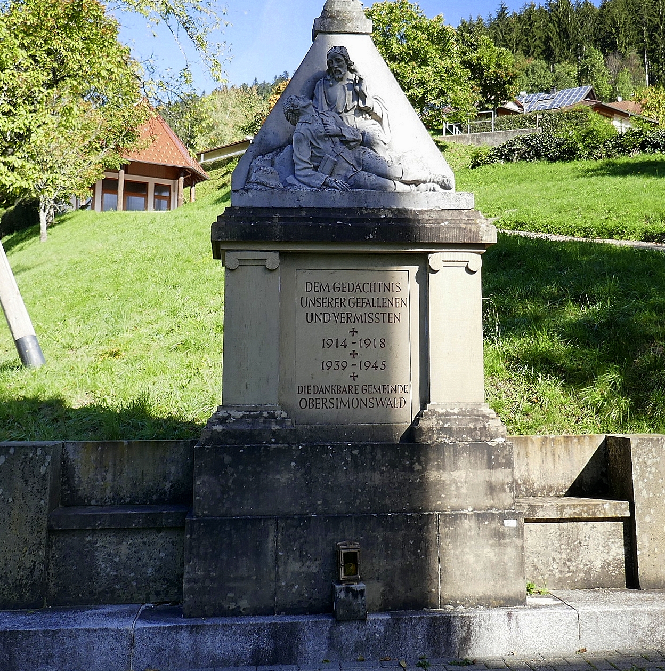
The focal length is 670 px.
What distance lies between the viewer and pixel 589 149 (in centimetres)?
2917

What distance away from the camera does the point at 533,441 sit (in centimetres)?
480

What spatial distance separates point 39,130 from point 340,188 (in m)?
9.00

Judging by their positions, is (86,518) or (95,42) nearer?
(86,518)

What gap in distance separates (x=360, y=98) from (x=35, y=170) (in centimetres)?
887

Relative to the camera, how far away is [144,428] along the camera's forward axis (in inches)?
245

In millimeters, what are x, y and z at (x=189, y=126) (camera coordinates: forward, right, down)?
(13392, -2869, -4195)

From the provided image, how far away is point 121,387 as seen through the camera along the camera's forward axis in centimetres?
733

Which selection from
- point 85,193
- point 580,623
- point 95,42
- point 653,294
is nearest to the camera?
point 580,623

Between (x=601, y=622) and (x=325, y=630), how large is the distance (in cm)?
159

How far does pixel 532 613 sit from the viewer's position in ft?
12.8

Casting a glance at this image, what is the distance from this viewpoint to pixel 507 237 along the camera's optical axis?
1213 centimetres

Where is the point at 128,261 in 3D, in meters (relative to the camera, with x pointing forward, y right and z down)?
(14.70, -4.46, -1.62)

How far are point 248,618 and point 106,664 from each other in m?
0.78

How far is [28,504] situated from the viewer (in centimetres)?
406

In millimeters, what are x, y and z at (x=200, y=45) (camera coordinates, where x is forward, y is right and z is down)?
(12480, -2483, -5430)

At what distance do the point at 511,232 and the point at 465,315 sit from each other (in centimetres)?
1083

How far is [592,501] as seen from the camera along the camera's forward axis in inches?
175

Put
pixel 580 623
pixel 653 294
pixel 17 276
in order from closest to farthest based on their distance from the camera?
pixel 580 623 → pixel 653 294 → pixel 17 276

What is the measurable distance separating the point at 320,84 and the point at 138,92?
11472 millimetres

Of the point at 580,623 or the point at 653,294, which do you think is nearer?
the point at 580,623

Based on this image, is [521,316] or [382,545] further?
[521,316]

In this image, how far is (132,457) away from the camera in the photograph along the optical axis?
4505 mm
